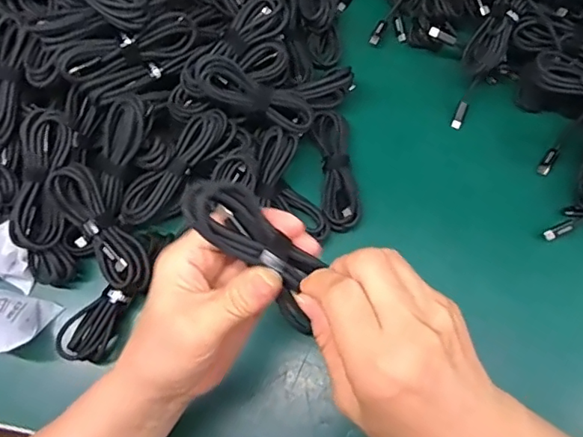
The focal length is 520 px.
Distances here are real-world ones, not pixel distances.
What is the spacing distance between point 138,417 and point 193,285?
0.084 metres

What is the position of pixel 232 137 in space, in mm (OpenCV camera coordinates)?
(-50, -71, 450)

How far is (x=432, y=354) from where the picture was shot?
8.94 inches

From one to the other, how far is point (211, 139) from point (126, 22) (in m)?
0.114

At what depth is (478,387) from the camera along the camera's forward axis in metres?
0.245

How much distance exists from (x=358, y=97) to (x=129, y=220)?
26.1cm

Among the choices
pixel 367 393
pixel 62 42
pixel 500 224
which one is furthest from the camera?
pixel 500 224

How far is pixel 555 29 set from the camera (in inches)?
16.81

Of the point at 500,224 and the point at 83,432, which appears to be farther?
the point at 500,224

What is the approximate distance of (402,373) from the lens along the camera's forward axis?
0.732 ft

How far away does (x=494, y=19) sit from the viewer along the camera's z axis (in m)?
0.436

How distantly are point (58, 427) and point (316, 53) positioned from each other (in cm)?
37.4

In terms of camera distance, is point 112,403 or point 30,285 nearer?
point 112,403

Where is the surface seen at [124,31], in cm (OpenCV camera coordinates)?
(-13.3, -15.2, 42.1)

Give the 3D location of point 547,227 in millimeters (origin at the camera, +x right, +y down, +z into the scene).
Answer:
(222, 8, 437)

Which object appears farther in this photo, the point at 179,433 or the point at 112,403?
the point at 179,433

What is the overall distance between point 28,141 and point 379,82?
33.1 centimetres

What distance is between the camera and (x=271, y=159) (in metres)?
0.443

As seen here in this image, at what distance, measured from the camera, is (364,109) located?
0.550 metres

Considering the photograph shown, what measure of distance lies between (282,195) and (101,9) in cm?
21.0

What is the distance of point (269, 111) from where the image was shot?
44.6 centimetres

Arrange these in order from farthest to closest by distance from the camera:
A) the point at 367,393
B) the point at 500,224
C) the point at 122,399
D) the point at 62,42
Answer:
the point at 500,224 → the point at 62,42 → the point at 122,399 → the point at 367,393

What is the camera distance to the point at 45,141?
0.435 m
